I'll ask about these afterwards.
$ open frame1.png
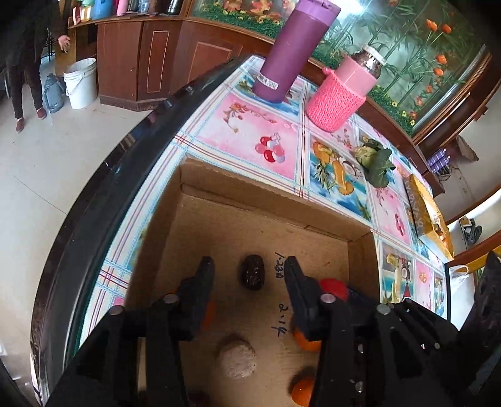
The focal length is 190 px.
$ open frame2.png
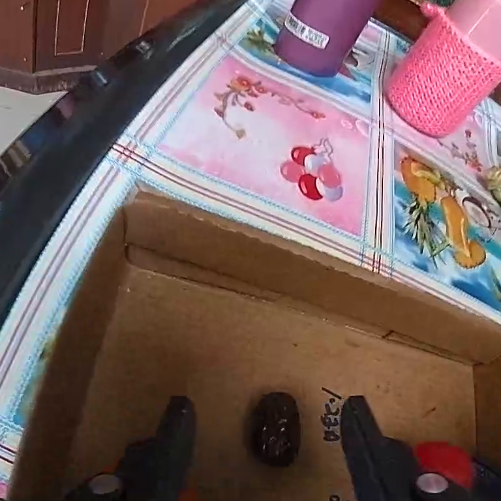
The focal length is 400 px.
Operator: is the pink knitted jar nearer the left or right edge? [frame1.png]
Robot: right
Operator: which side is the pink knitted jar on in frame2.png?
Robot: right
